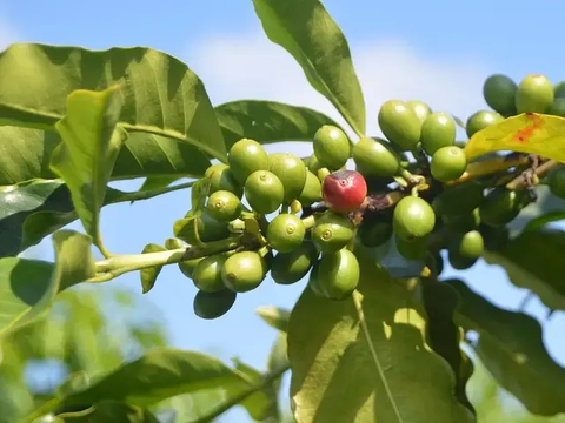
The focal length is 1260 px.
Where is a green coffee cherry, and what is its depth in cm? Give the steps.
Position in the image: (203, 227)
Opposite edges: (173, 229), (228, 229)
Apparent size = 228 - 173 = 55 px
True size ~ 1.7 cm
Distance from the camera = focal length * true size / apparent size = 1260 * 1.7 / 55 = 38.9 cm
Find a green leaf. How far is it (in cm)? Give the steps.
Position in the image: (163, 378)
Opposite edges: (64, 400), (247, 378)
Apparent size = sqrt((247 - 64)**2 + (400 - 378)**2) = 184 px
True size ~ 7.1 cm
Distance from the camera = focal length * true size / apparent size = 1260 * 7.1 / 184 = 48.6 cm
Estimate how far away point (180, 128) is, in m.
0.43
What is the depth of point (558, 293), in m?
0.53
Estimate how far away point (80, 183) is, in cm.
37.6
